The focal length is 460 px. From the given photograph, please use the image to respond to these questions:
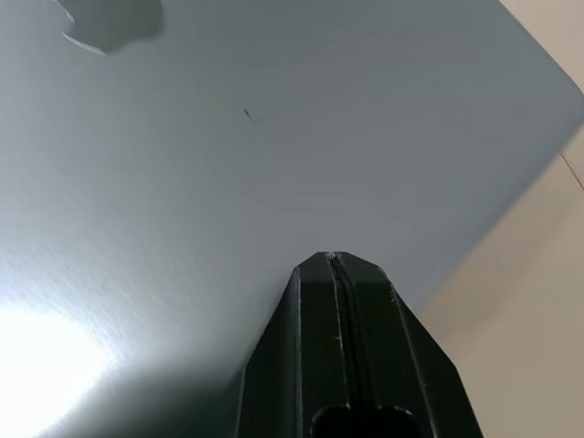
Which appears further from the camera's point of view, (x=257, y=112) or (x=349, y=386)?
(x=257, y=112)

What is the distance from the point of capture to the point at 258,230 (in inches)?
3.93

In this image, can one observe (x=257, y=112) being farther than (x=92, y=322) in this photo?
Yes

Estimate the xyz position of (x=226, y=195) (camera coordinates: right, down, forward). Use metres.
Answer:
(-0.014, -0.005, 0.101)

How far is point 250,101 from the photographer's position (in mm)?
111

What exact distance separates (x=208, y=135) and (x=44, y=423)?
0.065 meters

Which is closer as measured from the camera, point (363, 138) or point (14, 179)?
point (14, 179)

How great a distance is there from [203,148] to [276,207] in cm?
2.1

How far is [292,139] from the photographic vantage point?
11.1 centimetres

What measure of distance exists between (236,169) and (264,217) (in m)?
0.013

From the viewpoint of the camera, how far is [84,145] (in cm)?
9.5

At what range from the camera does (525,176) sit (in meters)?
0.131

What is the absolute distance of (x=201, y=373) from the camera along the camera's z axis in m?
0.084

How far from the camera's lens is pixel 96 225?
0.296ft

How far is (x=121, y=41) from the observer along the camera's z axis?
0.108m

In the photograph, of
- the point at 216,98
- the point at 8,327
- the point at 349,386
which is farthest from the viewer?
the point at 216,98

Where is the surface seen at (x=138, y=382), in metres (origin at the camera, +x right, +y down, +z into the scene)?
(-0.028, 0.029, 0.082)

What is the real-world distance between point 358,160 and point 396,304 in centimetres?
5.1

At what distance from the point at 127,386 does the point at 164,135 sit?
2.06 inches

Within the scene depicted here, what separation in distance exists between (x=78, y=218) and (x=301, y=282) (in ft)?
0.154

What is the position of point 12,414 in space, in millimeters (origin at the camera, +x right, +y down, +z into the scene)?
(-47, 33, 76)

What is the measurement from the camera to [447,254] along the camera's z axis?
114 mm

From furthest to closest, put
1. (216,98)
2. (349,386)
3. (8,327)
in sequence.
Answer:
(216,98) → (8,327) → (349,386)
